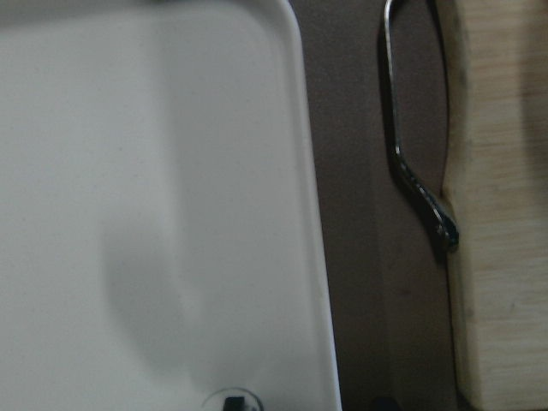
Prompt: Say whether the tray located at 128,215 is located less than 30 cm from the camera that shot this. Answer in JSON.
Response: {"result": true}

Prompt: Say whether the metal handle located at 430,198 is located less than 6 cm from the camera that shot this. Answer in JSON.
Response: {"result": false}

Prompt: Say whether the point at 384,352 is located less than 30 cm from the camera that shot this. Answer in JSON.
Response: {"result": true}

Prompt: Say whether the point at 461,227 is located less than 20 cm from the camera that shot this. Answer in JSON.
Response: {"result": true}

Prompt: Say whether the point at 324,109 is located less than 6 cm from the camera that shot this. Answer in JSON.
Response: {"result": false}

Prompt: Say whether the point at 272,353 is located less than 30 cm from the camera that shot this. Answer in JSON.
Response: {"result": true}

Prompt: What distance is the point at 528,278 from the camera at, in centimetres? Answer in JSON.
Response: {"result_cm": 13.3}

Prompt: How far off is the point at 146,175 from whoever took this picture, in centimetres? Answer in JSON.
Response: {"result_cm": 15.1}

